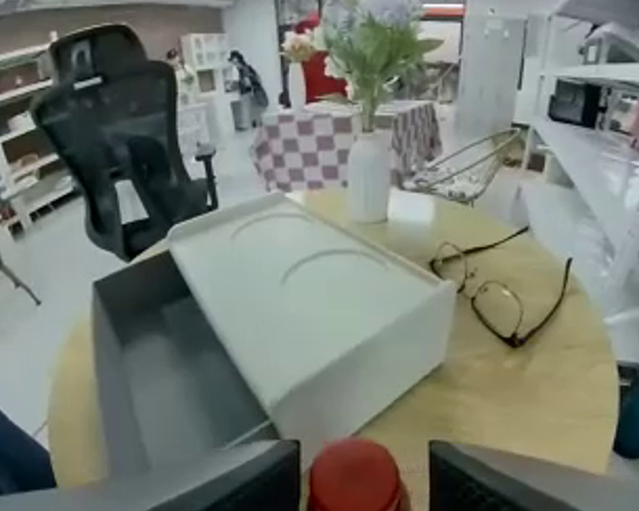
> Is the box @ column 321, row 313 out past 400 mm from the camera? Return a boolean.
False
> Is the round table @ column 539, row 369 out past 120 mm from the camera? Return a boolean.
True
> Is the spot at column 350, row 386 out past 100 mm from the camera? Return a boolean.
True
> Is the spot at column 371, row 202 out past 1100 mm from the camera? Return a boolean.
False
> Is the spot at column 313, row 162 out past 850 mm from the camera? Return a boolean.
True
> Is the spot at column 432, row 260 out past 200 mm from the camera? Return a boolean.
True
